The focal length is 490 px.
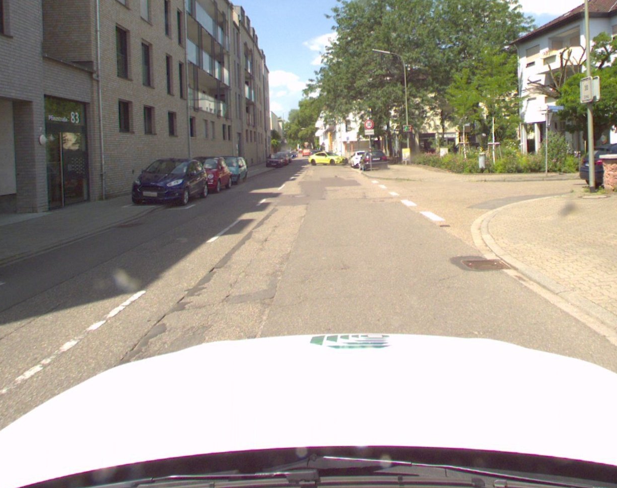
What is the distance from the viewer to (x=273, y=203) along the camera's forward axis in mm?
14896

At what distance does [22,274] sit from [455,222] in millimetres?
7283

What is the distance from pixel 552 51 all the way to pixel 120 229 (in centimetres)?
3204

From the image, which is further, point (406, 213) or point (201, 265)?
point (406, 213)

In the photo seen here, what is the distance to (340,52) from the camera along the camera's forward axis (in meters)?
40.2

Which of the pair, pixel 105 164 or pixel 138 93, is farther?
pixel 138 93

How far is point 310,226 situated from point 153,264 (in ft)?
11.4

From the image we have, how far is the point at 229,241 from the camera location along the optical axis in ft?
28.8

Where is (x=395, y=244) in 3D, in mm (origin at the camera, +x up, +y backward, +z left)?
(11, -7813, -1402)

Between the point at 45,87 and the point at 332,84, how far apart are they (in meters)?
29.6

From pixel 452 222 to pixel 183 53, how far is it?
22.2m

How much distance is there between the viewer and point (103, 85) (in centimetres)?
1717

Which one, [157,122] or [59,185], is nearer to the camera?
[59,185]

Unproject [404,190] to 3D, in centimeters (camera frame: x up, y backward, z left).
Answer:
(192, -1750, -351)

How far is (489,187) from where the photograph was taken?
1703 cm

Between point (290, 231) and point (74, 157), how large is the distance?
9954mm

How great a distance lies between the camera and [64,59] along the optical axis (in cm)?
1629

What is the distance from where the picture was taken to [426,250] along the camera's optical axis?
7311 millimetres

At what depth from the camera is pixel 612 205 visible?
409 inches

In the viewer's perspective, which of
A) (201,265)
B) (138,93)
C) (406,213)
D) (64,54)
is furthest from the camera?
(138,93)

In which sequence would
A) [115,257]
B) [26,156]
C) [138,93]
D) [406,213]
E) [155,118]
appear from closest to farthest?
[115,257]
[406,213]
[26,156]
[138,93]
[155,118]

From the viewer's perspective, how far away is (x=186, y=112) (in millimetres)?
27340

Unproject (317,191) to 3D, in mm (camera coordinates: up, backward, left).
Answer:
(2029, -18625, -370)
